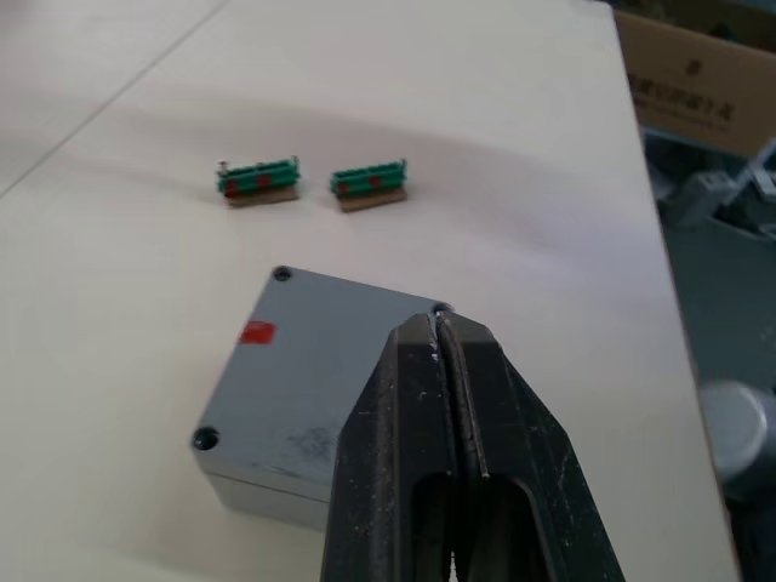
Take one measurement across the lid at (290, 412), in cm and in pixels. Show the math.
Real span ≈ 9.0 cm
Edge pixels: (243, 509), (356, 282)
Span in the image = √((356 - 243)² + (509 - 282)²) = 254 px
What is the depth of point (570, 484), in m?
0.060
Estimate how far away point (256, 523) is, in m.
0.172
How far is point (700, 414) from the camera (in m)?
0.226
